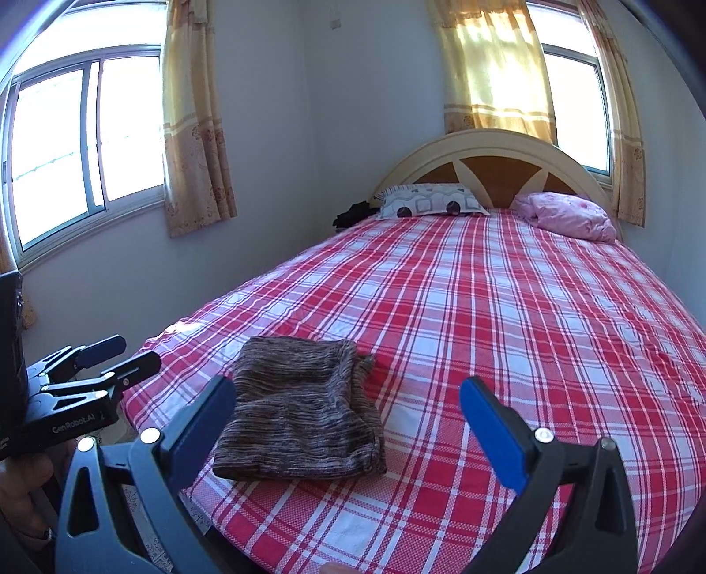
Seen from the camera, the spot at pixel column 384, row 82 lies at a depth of 1.5 m.
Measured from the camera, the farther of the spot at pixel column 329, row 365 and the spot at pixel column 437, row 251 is the spot at pixel column 437, row 251.
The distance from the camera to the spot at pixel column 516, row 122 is 1.3 m.
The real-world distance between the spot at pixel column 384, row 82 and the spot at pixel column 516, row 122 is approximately 1.0 m.
